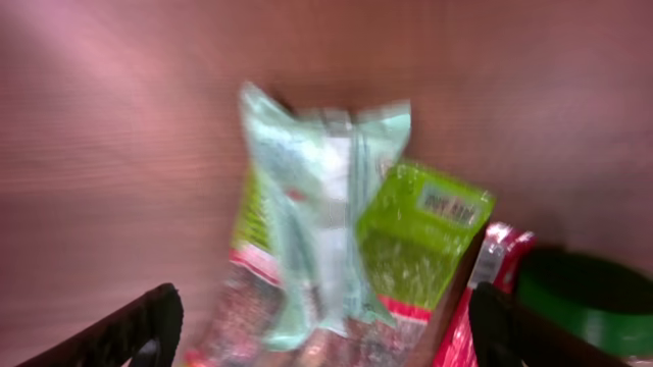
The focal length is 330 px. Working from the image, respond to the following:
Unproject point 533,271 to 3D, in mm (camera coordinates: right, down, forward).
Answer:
(120, 51, 191)

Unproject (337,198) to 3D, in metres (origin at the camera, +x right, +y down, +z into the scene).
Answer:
(0.004, 0.006, 0.144)

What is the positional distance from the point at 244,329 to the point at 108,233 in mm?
99

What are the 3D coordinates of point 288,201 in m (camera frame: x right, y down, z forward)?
(-0.017, 0.007, 0.148)

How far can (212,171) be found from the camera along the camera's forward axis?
186 mm

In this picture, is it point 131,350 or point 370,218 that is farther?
point 370,218

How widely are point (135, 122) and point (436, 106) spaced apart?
0.164m

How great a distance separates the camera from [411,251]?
19.8 cm

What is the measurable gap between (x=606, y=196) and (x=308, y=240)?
19.4 cm

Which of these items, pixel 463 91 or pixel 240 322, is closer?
pixel 463 91

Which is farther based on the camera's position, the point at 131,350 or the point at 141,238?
the point at 141,238

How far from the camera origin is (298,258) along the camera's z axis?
14.9cm

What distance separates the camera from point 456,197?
196 millimetres

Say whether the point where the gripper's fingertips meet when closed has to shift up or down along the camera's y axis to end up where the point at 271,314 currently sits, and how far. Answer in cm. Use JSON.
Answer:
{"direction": "down", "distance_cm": 4.0}

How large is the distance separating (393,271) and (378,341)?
4.5cm

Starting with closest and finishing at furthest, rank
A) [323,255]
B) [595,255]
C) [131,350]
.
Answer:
1. [131,350]
2. [323,255]
3. [595,255]

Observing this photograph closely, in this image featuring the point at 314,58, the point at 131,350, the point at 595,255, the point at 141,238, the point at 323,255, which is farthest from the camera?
the point at 595,255

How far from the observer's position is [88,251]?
19.4 centimetres

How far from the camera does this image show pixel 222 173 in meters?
0.187

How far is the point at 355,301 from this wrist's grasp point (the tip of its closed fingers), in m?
0.063

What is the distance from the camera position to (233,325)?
0.212 metres

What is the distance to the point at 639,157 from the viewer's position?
199mm

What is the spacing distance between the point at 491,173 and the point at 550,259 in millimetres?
65

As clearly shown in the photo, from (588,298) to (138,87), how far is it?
255 mm

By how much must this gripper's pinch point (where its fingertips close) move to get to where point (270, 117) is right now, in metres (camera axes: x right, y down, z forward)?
(-0.026, -0.065, 0.061)

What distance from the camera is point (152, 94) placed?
0.570 ft

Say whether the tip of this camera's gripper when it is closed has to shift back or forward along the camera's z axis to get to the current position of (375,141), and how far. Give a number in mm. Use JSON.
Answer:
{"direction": "forward", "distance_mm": 57}
